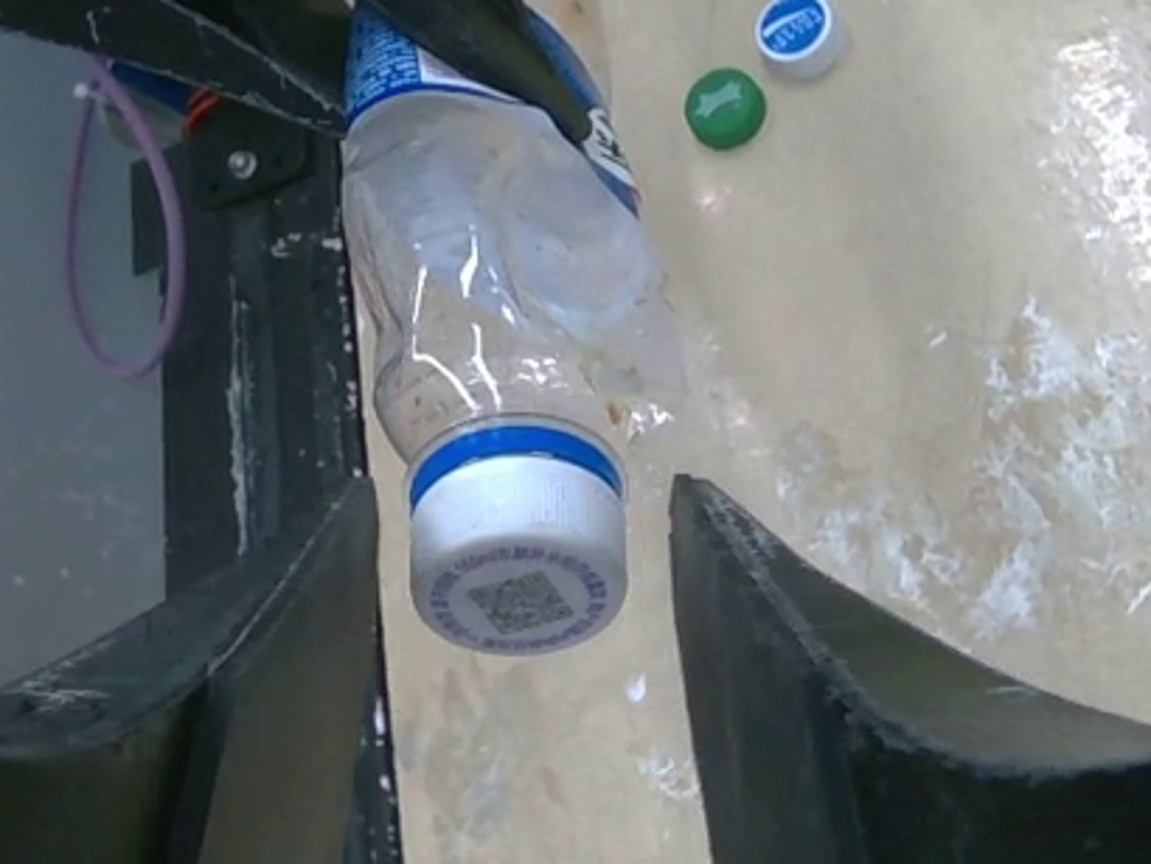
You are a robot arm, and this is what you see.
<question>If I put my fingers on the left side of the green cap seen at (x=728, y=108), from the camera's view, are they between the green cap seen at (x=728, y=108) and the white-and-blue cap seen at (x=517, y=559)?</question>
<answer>yes</answer>
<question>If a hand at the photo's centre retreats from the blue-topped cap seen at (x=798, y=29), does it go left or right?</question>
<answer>left</answer>
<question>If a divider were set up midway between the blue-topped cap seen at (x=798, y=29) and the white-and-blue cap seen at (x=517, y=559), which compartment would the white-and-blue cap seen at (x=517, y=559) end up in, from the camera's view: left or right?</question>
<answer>left</answer>
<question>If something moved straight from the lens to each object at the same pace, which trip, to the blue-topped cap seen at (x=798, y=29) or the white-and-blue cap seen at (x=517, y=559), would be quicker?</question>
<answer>the white-and-blue cap</answer>
